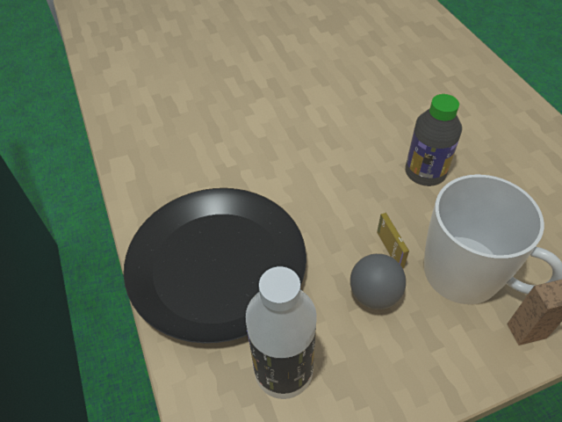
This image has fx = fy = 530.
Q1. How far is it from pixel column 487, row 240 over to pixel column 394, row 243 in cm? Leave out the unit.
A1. 11

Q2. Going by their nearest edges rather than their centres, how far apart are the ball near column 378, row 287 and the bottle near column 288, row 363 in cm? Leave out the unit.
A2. 7

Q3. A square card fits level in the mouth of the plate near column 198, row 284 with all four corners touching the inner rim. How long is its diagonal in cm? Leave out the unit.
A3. 20

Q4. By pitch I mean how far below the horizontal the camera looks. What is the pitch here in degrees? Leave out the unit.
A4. 52

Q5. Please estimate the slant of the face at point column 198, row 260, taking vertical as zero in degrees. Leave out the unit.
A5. 90

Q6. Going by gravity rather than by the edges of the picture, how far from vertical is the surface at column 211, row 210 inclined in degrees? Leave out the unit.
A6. 65

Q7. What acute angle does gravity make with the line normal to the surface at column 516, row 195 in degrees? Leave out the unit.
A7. 89

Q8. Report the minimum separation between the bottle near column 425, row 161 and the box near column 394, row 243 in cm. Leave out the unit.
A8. 9

